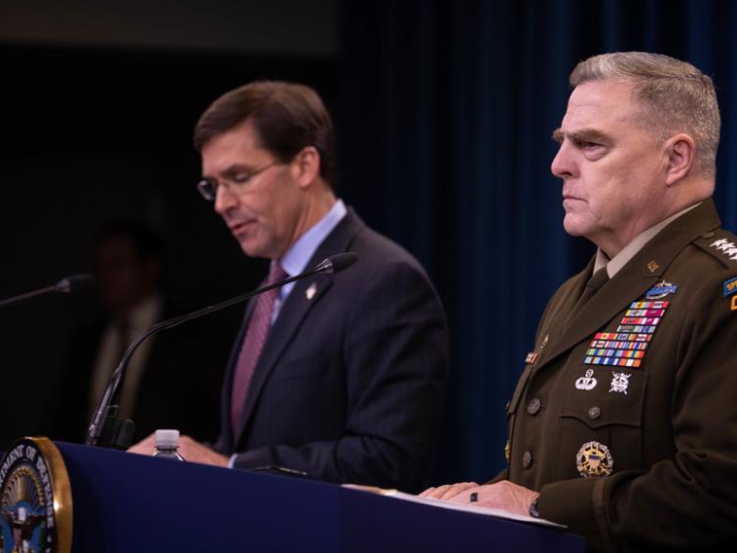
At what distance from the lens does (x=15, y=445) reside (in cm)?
362

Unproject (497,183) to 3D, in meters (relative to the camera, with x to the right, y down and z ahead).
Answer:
(0.46, -0.33, 8.94)

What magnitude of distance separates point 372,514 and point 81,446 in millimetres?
762

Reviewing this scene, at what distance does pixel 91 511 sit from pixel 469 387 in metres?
5.99

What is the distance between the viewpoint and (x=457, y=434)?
31.4 ft

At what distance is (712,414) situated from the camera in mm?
3293

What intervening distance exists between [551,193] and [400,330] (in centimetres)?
300

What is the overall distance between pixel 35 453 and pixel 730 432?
0.97 meters

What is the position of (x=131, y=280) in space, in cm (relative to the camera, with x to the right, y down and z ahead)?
(-97, 2, 1028)

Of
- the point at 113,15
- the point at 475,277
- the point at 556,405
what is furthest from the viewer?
the point at 113,15

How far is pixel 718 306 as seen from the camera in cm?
345

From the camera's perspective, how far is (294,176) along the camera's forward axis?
5.79 meters

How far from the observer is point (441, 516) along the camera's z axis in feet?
9.74

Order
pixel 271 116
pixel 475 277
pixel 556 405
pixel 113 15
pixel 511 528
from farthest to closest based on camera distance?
pixel 113 15 > pixel 475 277 > pixel 271 116 > pixel 556 405 > pixel 511 528

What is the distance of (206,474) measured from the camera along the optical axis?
3113 millimetres

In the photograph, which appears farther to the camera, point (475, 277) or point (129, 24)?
point (129, 24)

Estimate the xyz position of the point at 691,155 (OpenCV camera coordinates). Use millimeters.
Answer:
(498, -187, 3844)

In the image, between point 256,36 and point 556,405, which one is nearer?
point 556,405

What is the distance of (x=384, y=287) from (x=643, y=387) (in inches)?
71.8

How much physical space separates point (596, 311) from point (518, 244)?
4855 millimetres

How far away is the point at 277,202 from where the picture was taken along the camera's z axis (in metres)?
5.73

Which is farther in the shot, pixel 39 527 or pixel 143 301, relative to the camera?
pixel 143 301

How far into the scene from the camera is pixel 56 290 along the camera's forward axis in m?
4.94
